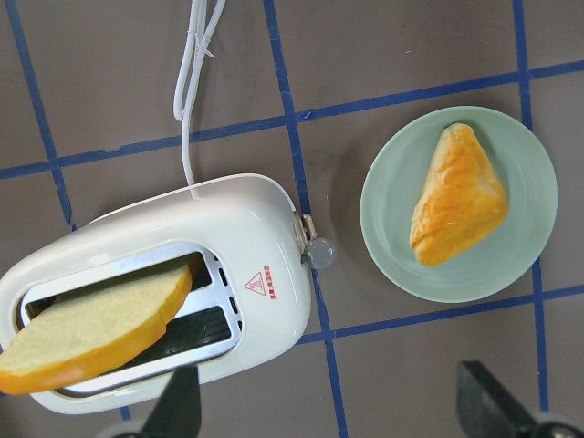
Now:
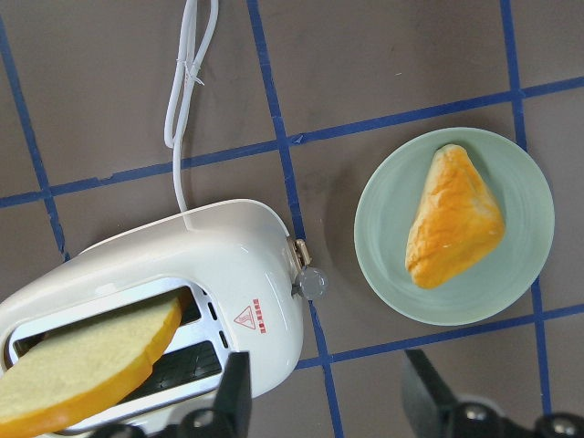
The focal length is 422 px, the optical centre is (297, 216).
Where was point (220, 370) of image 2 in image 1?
[229, 336]
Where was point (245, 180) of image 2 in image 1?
[253, 155]
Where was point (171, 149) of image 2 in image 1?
[179, 121]
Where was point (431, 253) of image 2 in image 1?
[435, 230]
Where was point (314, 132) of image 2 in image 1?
[322, 109]
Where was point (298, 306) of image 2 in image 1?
[307, 276]
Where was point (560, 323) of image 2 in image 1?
[559, 303]
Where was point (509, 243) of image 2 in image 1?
[512, 223]
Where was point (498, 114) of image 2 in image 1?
[505, 95]
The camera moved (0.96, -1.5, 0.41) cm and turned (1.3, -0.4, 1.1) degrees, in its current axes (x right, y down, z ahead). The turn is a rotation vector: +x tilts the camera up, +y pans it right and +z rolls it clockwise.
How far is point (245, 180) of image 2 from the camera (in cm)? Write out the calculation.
Match in image 1: (253, 155)
Lens distortion: small
With the camera's turn undone = (253, 155) rotated by (-1.3, 0.4, -1.1) degrees = (255, 166)
Disparity in y = 166 - 180 = -14 px
Pixels from centre = 166 - 216 = -50 px
Depth = (focal length * move down - pixels from centre * move ahead) / disparity = (422 * (-1.5) - (-50) * 0.41) / (-14) = (-633 - (-20.5)) / (-14) = -612.5 / (-14) = 43.8 cm
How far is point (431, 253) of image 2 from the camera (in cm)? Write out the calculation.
Match in image 1: (435, 230)
Lens distortion: small
With the camera's turn undone = (435, 230) rotated by (-1.3, 0.4, -1.1) degrees = (439, 237)
Disparity in y = 237 - 253 = -16 px
Pixels from centre = 237 - 216 = 21 px
Depth = (focal length * move down - pixels from centre * move ahead) / disparity = (422 * (-1.5) - 21 * 0.41) / (-16) = (-633 - 8.61) / (-16) = -641.61 / (-16) = 40.1 cm
